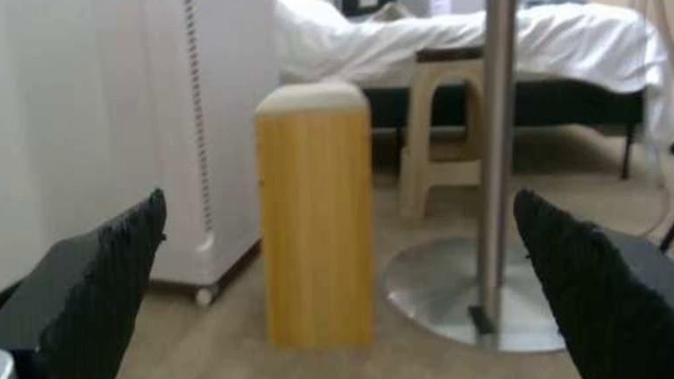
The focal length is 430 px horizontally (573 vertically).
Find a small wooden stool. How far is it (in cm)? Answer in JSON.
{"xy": [314, 128], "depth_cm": 86.8}
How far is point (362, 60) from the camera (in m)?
2.020
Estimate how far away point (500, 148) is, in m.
1.021
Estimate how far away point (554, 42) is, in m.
1.797
